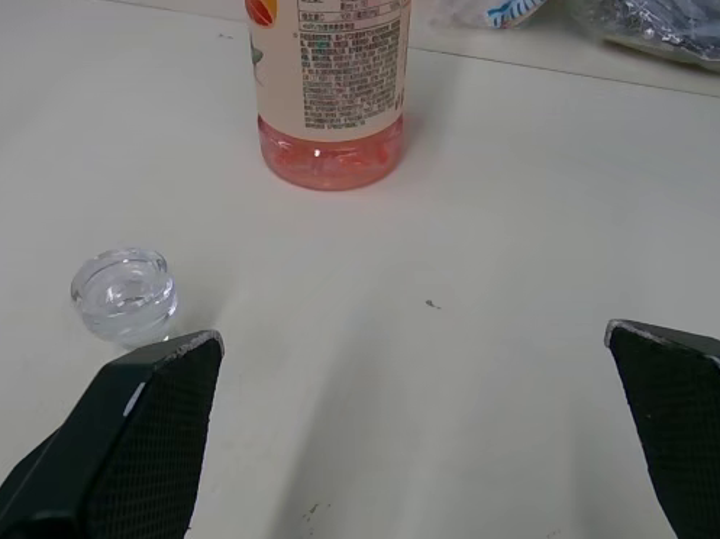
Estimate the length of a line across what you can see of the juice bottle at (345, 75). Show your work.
Physical span ≈ 5.7 cm
Edge pixels: (254, 75), (404, 75)
Span in the image = 404 − 254 = 150 px
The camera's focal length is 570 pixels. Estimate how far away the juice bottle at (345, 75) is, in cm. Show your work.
Depth = focal length × physical span / span in the image = 570 × 5.7 / 150 = 21.7 cm
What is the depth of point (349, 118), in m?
0.214
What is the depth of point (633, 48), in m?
0.324
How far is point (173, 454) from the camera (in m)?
0.078
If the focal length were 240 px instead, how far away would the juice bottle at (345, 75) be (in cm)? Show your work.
Depth = focal length × physical span / span in the image = 240 × 5.7 / 150 = 9.1 cm
